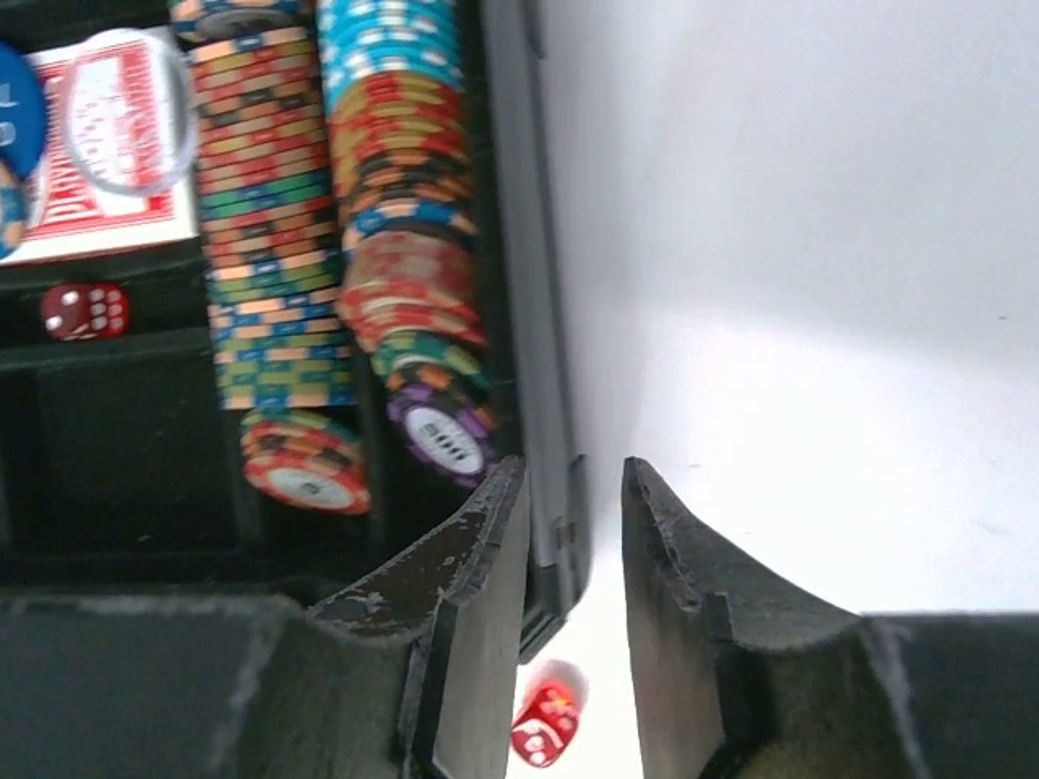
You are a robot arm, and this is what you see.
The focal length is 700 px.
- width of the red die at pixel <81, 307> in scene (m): 0.02
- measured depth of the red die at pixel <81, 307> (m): 0.23
